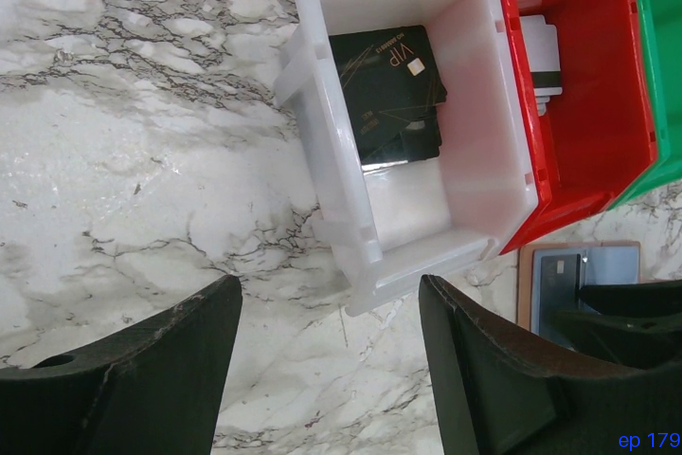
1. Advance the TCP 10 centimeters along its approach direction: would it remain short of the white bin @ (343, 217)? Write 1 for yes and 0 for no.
0
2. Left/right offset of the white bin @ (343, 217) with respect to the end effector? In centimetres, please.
0.3 to the right
